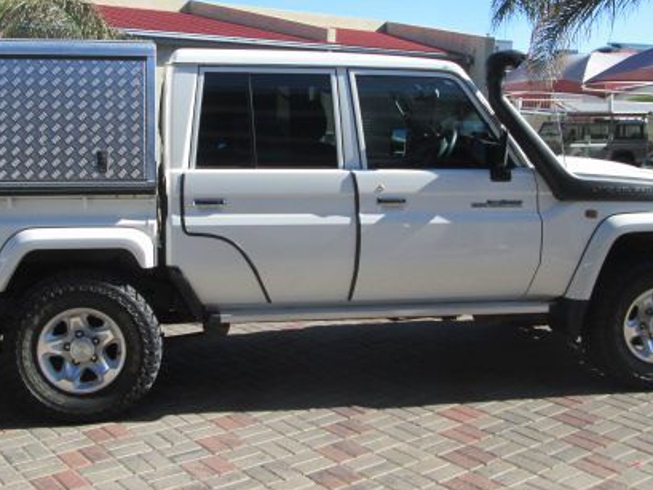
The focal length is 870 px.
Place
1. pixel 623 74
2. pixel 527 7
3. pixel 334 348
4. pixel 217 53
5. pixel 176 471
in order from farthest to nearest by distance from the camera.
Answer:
pixel 623 74
pixel 527 7
pixel 334 348
pixel 217 53
pixel 176 471

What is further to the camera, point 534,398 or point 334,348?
point 334,348

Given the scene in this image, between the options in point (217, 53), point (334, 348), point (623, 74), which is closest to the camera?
point (217, 53)

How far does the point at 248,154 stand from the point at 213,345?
6.70 ft

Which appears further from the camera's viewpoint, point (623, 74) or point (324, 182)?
point (623, 74)

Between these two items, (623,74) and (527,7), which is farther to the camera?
(623,74)

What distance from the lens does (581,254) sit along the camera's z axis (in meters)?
5.16

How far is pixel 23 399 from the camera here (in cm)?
466

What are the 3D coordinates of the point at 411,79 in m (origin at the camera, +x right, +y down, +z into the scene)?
(0.49, -0.96, 5.02)

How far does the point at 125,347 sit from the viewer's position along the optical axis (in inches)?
185

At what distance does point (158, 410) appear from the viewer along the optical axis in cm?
499

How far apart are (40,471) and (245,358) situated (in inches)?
83.8

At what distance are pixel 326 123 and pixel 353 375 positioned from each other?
1729 mm

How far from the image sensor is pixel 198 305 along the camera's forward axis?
4824 millimetres

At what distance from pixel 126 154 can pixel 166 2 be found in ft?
60.8

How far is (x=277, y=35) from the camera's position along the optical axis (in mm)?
19777

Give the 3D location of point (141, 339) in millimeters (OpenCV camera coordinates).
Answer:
(-992, 503, 4670)

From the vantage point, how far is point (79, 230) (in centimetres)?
452

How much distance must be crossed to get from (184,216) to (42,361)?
1.08m

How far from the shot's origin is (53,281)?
15.2ft

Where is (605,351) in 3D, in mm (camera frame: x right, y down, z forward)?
(1653, 630, 5310)

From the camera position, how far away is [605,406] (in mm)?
5158

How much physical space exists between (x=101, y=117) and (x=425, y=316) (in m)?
2.13
